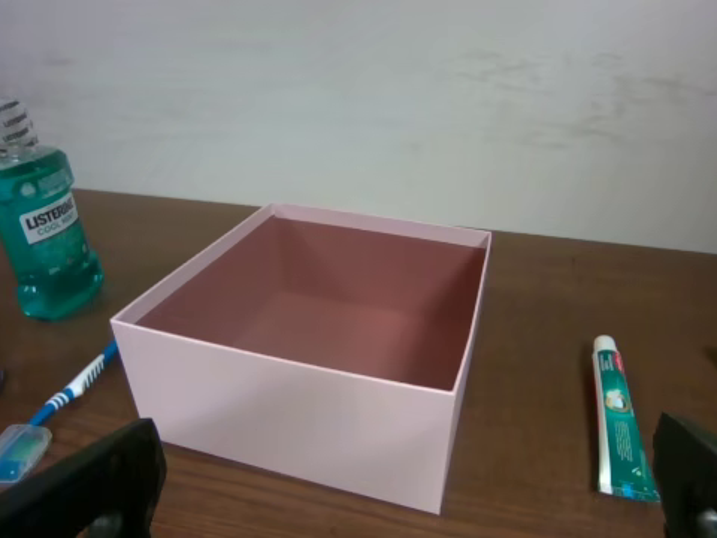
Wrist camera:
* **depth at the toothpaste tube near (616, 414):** 12.1 inches
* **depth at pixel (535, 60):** 20.1 inches
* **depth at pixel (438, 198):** 24.2 inches
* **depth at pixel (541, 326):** 16.8 inches
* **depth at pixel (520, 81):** 20.6 inches
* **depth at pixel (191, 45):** 23.4 inches
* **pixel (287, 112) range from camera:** 23.9 inches
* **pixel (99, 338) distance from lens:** 16.3 inches
